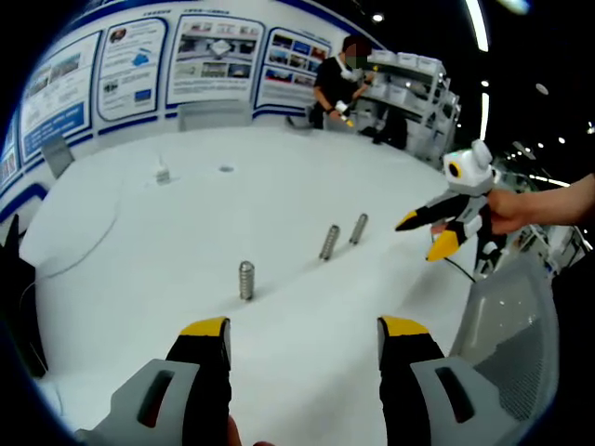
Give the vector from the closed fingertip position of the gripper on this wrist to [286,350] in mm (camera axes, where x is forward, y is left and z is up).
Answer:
(56, 18, -66)

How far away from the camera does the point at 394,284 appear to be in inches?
10.58

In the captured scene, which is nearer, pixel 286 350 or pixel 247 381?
pixel 247 381

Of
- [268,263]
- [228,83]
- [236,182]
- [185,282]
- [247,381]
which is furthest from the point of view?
[228,83]

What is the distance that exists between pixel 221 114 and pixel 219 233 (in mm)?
893

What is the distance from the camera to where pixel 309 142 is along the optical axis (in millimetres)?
863

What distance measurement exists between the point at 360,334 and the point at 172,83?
87.04 inches

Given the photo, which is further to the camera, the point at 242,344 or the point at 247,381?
the point at 242,344

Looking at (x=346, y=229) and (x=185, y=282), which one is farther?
(x=346, y=229)

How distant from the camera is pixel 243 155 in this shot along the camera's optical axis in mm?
570

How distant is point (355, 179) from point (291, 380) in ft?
1.818

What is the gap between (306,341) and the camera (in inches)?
7.23

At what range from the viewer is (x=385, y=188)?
0.588 m

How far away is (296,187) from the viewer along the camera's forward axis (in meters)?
0.455

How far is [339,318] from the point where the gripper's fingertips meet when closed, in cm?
11.6

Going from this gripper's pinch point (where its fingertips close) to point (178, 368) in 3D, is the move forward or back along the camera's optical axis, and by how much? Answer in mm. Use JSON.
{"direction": "back", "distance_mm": 69}

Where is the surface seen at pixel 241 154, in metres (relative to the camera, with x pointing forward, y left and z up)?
(0.577, 0.190, 0.231)

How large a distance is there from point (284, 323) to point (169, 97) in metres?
2.134

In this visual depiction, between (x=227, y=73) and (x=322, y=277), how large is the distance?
7.191ft

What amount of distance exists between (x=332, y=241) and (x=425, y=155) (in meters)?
2.919

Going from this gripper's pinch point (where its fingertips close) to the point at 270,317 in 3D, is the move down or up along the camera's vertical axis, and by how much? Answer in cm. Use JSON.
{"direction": "down", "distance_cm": 4.0}

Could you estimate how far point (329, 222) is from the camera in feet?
1.198

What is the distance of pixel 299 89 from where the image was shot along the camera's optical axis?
2084 mm

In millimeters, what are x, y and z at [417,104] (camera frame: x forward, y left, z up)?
(2064, -1678, 1770)

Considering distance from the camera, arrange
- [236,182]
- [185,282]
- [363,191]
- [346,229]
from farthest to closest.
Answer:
[363,191], [236,182], [346,229], [185,282]

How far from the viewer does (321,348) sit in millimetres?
179

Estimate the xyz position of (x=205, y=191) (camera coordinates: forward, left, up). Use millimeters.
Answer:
(369, 196, 73)
